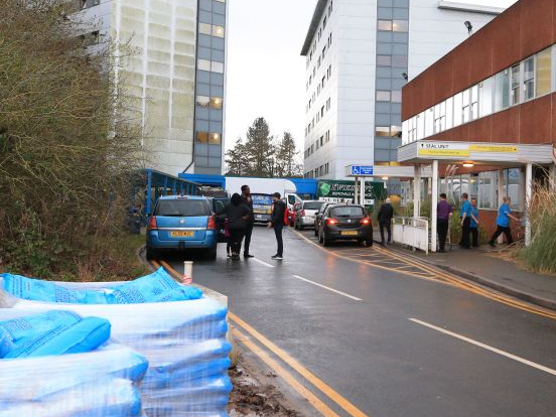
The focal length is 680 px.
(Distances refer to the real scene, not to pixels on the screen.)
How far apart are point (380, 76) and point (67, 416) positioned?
62.1m

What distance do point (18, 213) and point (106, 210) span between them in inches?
125

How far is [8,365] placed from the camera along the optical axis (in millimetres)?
2815

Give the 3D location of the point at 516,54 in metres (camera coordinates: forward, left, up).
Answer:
(23.97, -8.67, 5.59)

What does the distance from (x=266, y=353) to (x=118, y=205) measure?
26.7 ft

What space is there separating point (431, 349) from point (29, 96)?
723 cm

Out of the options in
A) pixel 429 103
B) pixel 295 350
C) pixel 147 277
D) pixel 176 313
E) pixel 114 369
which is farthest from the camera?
pixel 429 103

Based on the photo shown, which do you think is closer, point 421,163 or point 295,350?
point 295,350

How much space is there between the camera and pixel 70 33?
25481 mm

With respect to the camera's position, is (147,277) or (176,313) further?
(147,277)

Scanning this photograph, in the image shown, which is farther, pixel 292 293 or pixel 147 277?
pixel 292 293

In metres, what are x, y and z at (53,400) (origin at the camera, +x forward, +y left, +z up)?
(2.81, 0.88, -0.76)

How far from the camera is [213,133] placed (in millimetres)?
63254

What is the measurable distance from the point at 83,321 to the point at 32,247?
329 inches

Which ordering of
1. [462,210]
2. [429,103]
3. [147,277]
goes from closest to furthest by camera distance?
[147,277] < [462,210] < [429,103]

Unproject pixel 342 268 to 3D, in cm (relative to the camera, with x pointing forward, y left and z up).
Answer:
(1716, -165, -150)

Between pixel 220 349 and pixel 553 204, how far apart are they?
12304 millimetres

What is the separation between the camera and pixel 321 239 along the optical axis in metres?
26.3

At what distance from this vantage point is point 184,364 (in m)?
3.96

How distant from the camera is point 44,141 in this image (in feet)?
36.2

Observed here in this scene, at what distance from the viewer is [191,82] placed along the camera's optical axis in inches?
2355

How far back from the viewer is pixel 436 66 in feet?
112

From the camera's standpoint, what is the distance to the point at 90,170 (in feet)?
43.1
